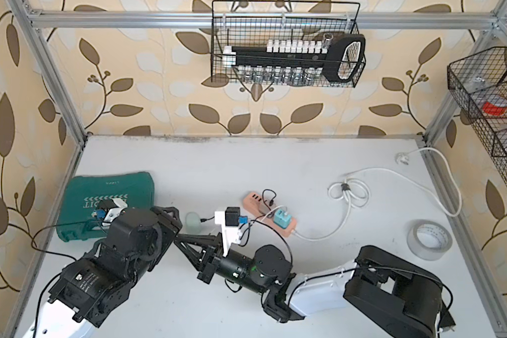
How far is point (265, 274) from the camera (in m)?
0.637
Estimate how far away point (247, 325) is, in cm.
84.4
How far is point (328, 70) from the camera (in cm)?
87.6
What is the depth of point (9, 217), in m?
0.898
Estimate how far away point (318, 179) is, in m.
1.108
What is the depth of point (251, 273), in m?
0.668
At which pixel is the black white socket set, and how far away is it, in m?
(337, 57), 0.848 m
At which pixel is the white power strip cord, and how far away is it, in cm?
(349, 192), 103.4 cm
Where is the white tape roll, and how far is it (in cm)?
(429, 240), 97.4 cm
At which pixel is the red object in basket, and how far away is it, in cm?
(494, 106), 81.3 cm
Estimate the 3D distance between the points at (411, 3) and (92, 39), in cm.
83.4
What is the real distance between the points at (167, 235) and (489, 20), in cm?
95.7
